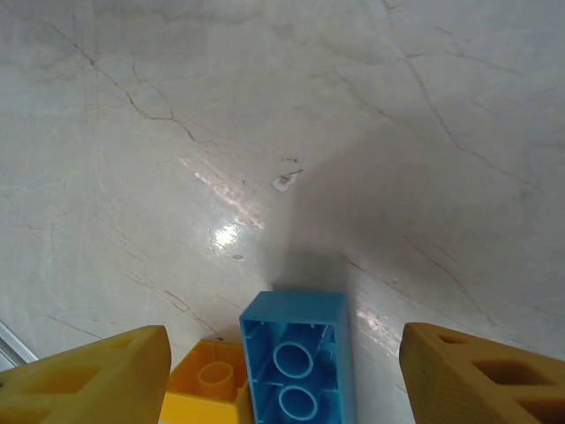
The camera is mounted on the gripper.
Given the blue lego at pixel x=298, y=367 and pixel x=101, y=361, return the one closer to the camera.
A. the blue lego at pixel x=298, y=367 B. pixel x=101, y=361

B. pixel x=101, y=361

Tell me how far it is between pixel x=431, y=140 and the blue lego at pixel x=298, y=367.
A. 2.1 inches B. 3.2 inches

B. 3.2 inches

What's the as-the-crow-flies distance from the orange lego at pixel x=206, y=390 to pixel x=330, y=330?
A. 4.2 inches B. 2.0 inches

B. 2.0 inches

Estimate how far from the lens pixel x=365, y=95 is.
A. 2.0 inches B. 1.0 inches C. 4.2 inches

C. 4.2 inches

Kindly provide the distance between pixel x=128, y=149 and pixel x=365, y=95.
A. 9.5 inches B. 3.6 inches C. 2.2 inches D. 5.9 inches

B. 3.6 inches

